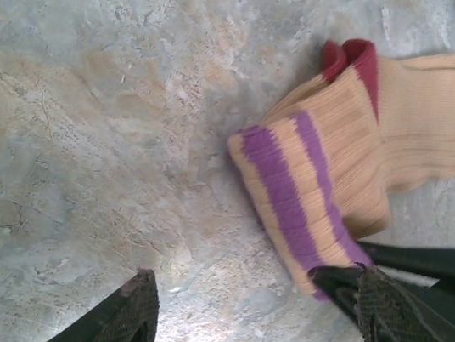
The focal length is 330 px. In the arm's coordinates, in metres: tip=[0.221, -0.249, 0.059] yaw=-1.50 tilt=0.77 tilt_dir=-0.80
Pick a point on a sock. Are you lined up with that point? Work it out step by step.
Sock: pixel (278, 157)
Where the gripper would land if it went straight down: (183, 250)
Error right in the picture ~ 0.029 m
Error up in the picture ~ 0.038 m
Picture right, in the arm's axes = (cos(yaw), sin(yaw)) = (cos(-1.50), sin(-1.50)) = (0.071, -0.997)
Picture up, in the arm's axes = (-sin(yaw), cos(yaw)) = (0.997, 0.071)
Move = error right * picture right + error up * picture up = 0.029 * (0.071, -0.997) + 0.038 * (0.997, 0.071) = (0.040, -0.026) m
New position = tip + move = (0.221, -0.249) + (0.040, -0.026) = (0.261, -0.275) m
Length of the move = sqrt(0.040**2 + (-0.026)**2) = 0.048 m
Lined up (within 0.02 m)? 0.048 >= 0.02, so no
